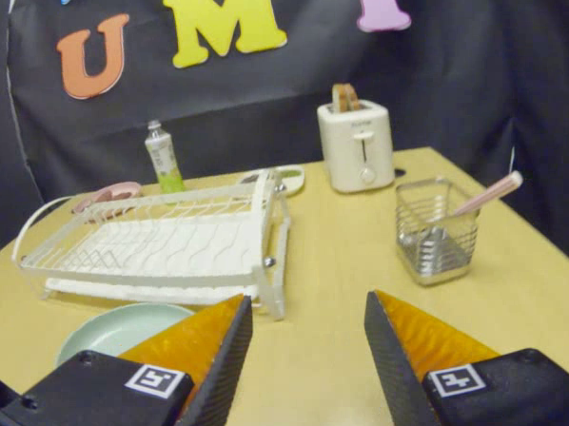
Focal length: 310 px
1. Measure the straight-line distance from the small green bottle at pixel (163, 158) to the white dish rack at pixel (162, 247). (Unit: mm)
Roughly 278 millimetres.
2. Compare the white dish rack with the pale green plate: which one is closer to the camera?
The pale green plate.
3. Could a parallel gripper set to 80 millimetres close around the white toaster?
No.
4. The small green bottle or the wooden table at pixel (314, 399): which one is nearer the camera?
The wooden table.
